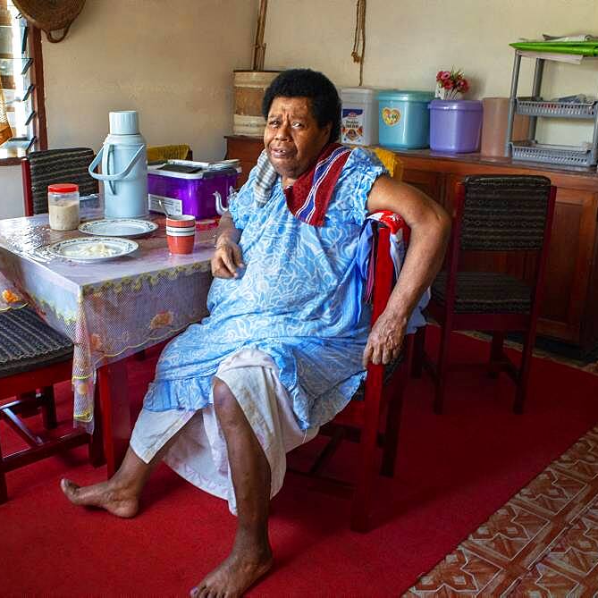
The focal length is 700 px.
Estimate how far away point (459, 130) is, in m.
3.613
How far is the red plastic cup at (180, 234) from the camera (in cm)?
201.8
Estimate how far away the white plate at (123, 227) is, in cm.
225.8
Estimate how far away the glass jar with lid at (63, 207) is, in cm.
225.8
